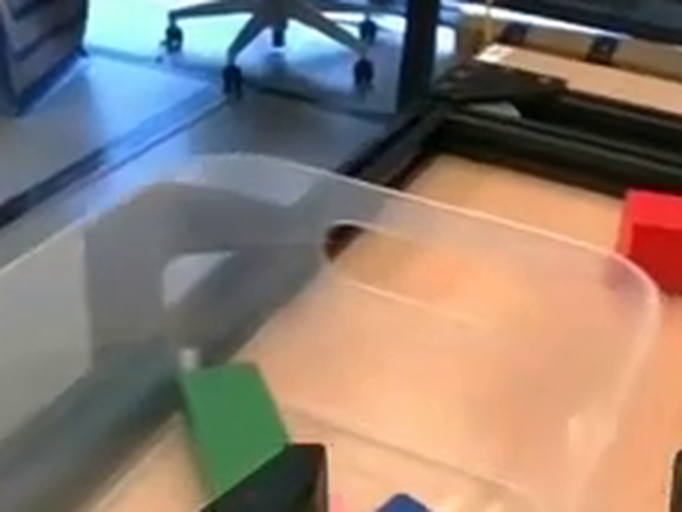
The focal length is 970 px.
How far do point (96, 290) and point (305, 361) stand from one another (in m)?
0.088

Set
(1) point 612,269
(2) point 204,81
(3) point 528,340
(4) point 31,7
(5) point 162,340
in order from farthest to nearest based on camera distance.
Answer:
1. (2) point 204,81
2. (4) point 31,7
3. (3) point 528,340
4. (5) point 162,340
5. (1) point 612,269

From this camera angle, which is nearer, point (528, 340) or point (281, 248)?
point (281, 248)

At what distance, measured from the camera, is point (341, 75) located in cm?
302.3

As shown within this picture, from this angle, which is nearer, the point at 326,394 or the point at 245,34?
the point at 326,394

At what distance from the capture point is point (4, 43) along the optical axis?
2620 millimetres

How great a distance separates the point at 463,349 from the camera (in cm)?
34.6

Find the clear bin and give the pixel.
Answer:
(320, 302)

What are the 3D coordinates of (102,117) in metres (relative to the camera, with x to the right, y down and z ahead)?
(-0.645, -0.372, 2.693)

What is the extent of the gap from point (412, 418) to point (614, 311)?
88mm

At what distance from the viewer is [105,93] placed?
9.304 feet

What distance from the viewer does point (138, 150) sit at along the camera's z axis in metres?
2.528

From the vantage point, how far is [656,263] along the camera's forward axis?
0.382 metres

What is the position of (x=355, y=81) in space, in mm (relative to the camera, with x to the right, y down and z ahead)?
(50, -522, 2970)

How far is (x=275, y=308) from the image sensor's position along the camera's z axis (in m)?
0.323

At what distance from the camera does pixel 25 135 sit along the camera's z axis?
2573mm

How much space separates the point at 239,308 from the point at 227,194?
0.041m

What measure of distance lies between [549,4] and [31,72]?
5.199 ft
